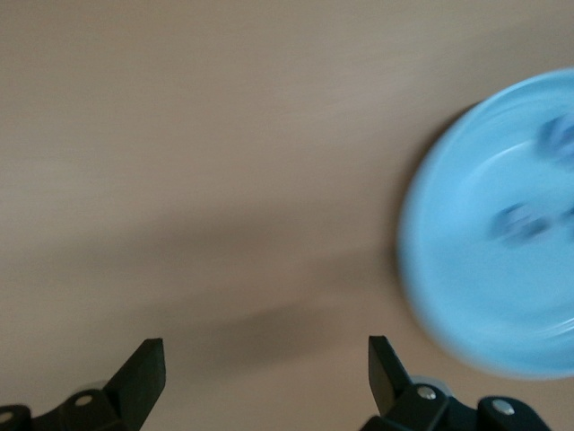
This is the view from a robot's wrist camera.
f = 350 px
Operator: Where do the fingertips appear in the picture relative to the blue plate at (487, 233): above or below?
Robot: Below.
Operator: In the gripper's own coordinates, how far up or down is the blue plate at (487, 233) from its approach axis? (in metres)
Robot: Up by 0.040 m.
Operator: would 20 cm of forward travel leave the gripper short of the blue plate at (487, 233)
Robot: No.
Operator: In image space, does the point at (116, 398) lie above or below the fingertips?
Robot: Below.
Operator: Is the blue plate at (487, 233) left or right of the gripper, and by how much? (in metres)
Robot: Right by 0.149 m.
